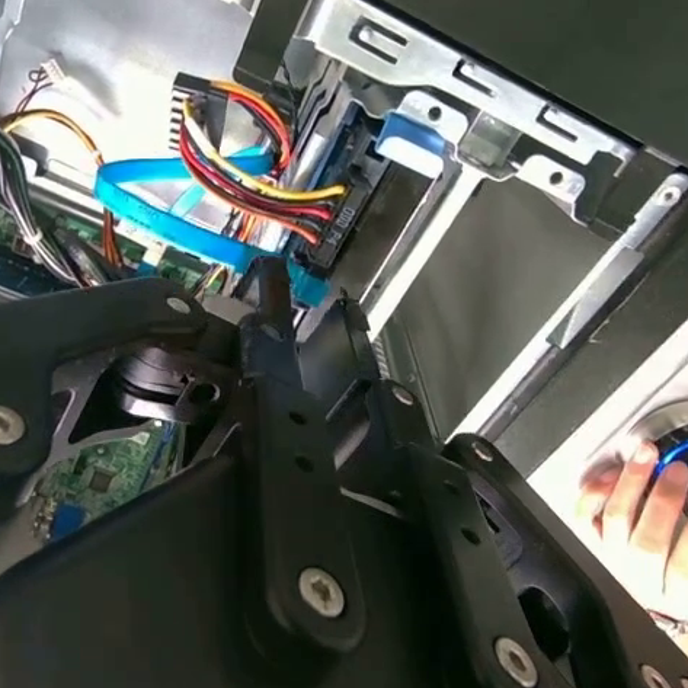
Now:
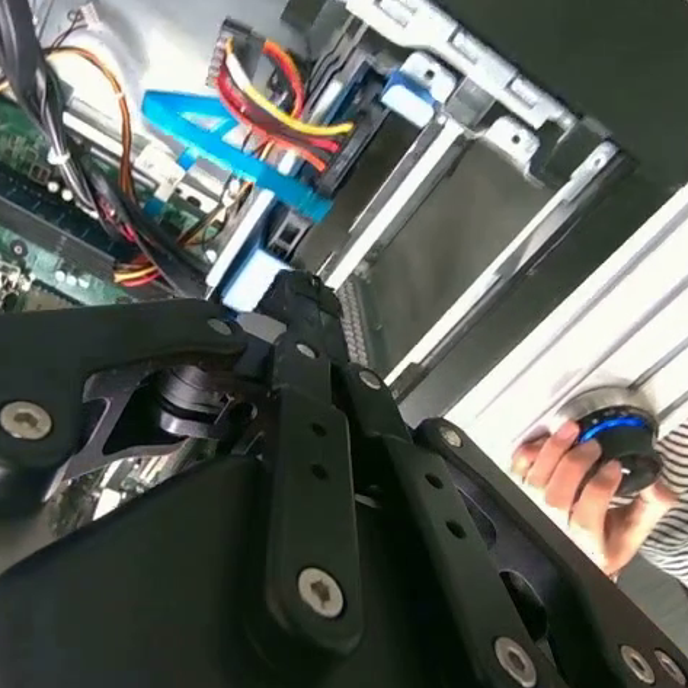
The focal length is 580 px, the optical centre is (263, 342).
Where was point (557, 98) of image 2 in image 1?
[607, 127]
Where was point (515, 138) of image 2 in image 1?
[556, 176]
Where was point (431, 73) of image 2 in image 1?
[437, 110]
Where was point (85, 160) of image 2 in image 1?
[59, 234]
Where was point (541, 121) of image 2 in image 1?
[589, 155]
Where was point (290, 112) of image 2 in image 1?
[276, 162]
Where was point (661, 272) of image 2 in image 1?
out of view
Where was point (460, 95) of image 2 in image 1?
[477, 130]
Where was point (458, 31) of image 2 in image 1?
[465, 61]
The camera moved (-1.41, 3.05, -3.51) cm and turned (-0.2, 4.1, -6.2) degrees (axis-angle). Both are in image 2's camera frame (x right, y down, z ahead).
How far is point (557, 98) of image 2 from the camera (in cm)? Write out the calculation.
Match in image 1: (607, 127)
Lens distortion: small
Without the rotation = (607, 127) rotated by (0.2, -4.1, 6.2) degrees = (574, 168)
Parallax in y = 168 - 98 = 70 px
Pixels from centre = 168 - 342 = -174 px
Depth = (focal length * move down - pixels from centre * move ahead) / parallax = (580 * 3.05 - (-174) * (-3.51)) / 70 = (1769 - 610.74) / 70 = 1158.26 / 70 = 16.5 cm
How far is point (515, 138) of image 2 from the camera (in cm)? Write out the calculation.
Match in image 1: (556, 176)
Lens distortion: small
Without the rotation = (556, 176) rotated by (0.2, -4.1, 6.2) degrees = (521, 209)
Parallax in y = 209 - 138 = 71 px
Pixels from centre = 209 - 342 = -133 px
Depth = (focal length * move down - pixels from centre * move ahead) / parallax = (580 * 3.05 - (-133) * (-3.51)) / 71 = (1769 - 466.83) / 71 = 1302.17 / 71 = 18.3 cm
